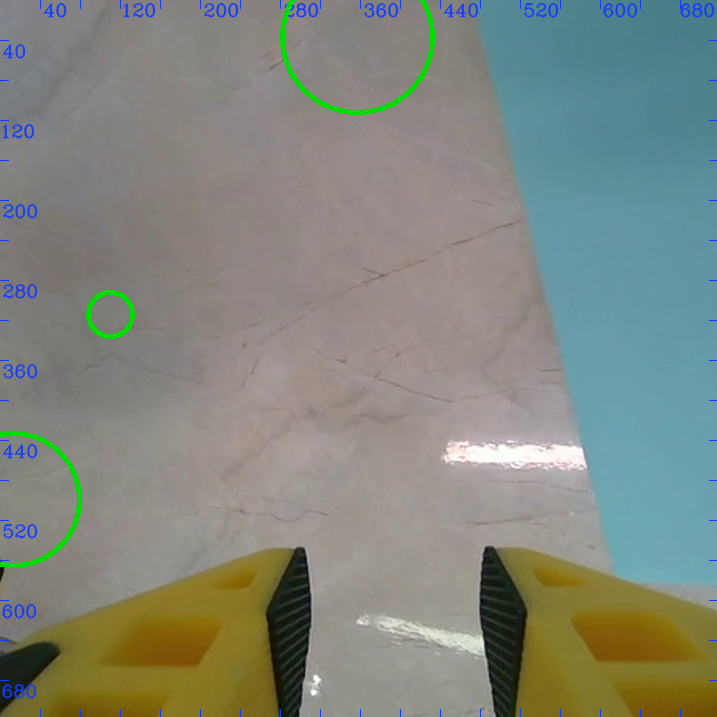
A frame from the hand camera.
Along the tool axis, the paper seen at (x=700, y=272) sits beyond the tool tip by 9.0 centimetres.
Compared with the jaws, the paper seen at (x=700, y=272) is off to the right.
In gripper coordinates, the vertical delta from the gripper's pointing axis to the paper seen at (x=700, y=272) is 1.9 centimetres up.
